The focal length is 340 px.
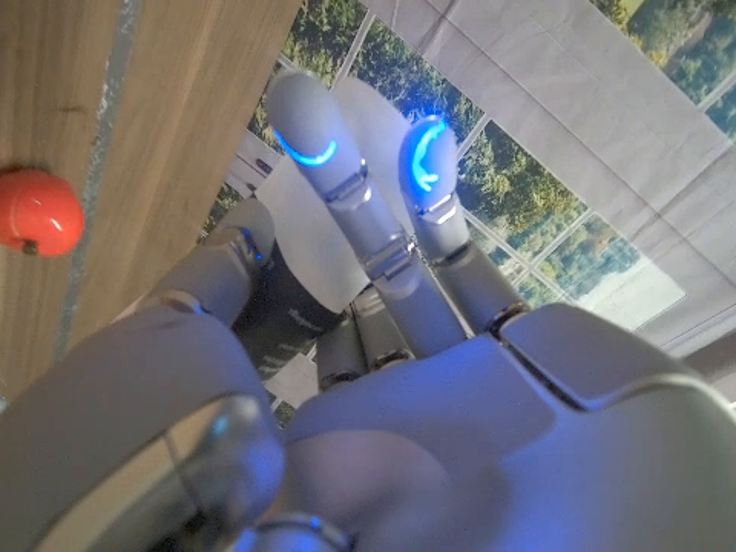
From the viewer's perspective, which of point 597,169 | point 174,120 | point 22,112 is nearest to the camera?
point 22,112

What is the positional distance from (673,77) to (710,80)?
0.120 ft

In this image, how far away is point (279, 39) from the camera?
0.403m

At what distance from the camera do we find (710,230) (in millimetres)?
429

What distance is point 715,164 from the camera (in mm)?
399

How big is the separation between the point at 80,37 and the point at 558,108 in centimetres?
45.9

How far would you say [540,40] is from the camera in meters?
0.395

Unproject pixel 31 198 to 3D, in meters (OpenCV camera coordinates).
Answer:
(-0.218, -0.046, 0.235)

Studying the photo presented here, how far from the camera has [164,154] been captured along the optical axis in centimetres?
34.1

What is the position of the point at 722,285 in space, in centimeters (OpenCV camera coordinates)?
(49.1, 1.3, 45.2)

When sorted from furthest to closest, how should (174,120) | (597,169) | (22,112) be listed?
1. (597,169)
2. (174,120)
3. (22,112)

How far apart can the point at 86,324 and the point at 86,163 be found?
0.212 meters

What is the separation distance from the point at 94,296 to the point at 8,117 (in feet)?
0.761

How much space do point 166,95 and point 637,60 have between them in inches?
19.16

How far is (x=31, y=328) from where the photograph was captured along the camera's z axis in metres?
0.334

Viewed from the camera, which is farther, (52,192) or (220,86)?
(220,86)

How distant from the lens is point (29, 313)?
1.066 feet

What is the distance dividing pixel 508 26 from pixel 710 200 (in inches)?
12.71

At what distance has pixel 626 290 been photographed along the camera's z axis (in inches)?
19.29

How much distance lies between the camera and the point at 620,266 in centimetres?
47.7

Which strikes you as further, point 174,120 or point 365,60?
point 365,60

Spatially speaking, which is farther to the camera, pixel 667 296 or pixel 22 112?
pixel 667 296

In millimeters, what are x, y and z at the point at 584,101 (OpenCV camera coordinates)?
(264, -193, 408)
